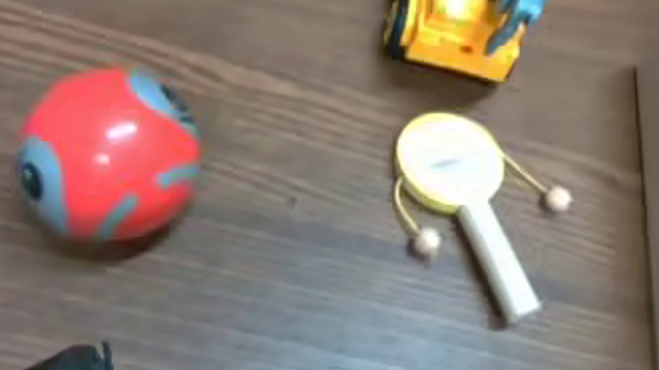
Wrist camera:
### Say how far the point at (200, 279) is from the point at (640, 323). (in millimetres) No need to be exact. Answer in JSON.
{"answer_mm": 191}

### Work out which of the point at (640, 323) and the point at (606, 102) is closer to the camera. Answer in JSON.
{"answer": "point at (640, 323)"}

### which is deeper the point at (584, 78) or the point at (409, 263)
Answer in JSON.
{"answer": "point at (584, 78)"}

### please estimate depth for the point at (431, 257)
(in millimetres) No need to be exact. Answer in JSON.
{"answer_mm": 274}

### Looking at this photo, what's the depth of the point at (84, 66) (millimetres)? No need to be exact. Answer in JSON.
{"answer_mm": 292}

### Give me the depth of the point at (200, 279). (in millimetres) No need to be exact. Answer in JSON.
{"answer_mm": 256}

